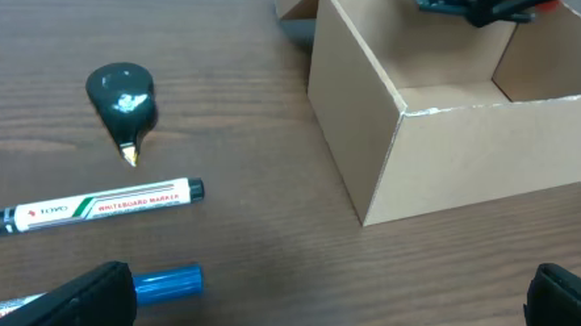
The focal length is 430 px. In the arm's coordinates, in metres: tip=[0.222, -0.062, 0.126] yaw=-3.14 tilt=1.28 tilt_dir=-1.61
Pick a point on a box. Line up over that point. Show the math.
Box: pixel (472, 115)
Where the gripper would land: below the image
Gap right in the image ≈ 0.085 m
Gap up in the image ≈ 0.129 m
Image right, in the arm's axes = (cos(yaw), sin(yaw)) = (cos(-3.14), sin(-3.14)) = (-1.000, -0.002)
Image up, in the arm's axes = (-sin(yaw), cos(yaw)) = (0.002, -1.000)
Move = gap right × image right + gap up × image up = 0.085 × (-1.000, -0.002) + 0.129 × (0.002, -1.000) = (-0.085, -0.129) m
Target = tip + move = (0.222, -0.062) + (-0.085, -0.129) = (0.137, -0.191) m
Length of the move = √((-0.085)² + (-0.129)²) = 0.154 m
Lined up already (within 0.02 m)? 0.154 ≥ 0.02, so no
